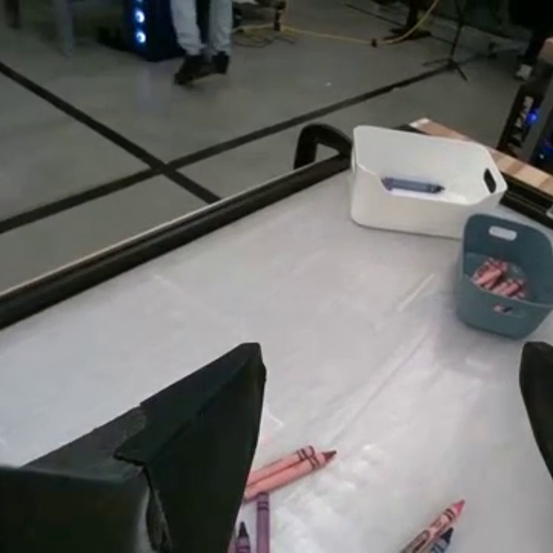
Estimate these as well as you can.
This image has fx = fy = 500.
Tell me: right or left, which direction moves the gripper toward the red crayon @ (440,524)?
Right

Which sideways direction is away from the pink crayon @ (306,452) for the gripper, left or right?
Right

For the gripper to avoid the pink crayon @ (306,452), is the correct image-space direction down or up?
Up

